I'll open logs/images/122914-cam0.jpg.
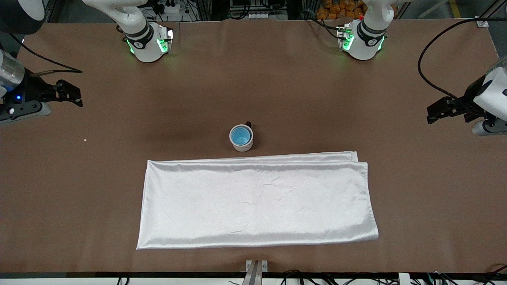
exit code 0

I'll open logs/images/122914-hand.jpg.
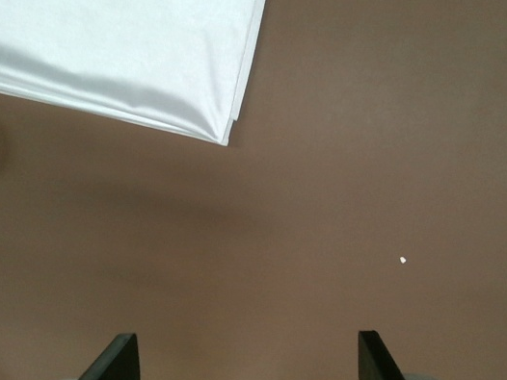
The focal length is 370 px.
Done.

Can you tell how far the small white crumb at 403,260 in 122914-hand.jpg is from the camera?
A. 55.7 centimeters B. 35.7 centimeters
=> A
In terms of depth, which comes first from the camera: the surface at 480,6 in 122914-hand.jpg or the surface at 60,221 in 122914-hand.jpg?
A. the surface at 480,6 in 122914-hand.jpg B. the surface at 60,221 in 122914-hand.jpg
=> A
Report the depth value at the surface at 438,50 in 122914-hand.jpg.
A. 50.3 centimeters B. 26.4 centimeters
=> A
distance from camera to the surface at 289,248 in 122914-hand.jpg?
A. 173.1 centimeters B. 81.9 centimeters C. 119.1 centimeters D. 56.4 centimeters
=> D
